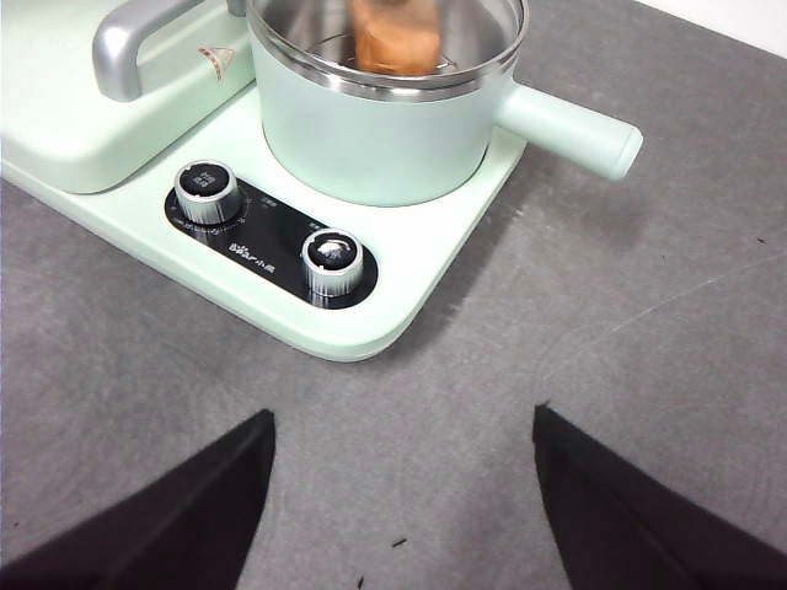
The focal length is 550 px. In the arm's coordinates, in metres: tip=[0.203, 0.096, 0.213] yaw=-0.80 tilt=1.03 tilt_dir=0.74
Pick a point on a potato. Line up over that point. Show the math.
Potato: pixel (394, 38)
Spot straight below the gripper: below the picture
Offset right in the picture ≈ -0.004 m
Offset up in the picture ≈ 0.250 m
Picture right, in the arm's axes = (cos(yaw), sin(yaw)) = (cos(-0.80), sin(-0.80)) = (0.697, -0.717)
Picture up, in the arm's axes = (-sin(yaw), cos(yaw)) = (0.717, 0.697)
Move = offset right * picture right + offset up * picture up = -0.004 * (0.697, -0.717) + 0.250 * (0.717, 0.697) = (0.176, 0.177) m
Target = tip + move = (0.203, 0.096) + (0.176, 0.177) = (0.379, 0.273) m
Length of the move = sqrt(0.176^2 + 0.177^2) = 0.250 m
Lined up before moving (within 0.02 m)? 0.250 >= 0.02, so no
